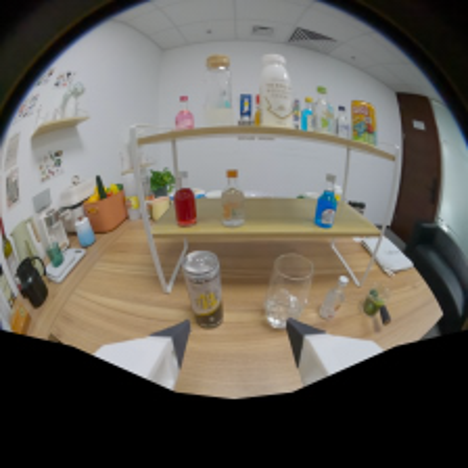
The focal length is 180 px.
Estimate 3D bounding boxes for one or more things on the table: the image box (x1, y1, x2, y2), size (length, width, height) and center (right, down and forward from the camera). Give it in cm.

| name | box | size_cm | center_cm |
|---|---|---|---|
| clear plastic can | [182, 251, 224, 328] | [5.2, 4.4, 14.6] | [-4.5, 10.5, 28.4] |
| clear drinking glass | [263, 253, 313, 328] | [6.6, 6.4, 13.3] | [8.8, 10.9, 28.8] |

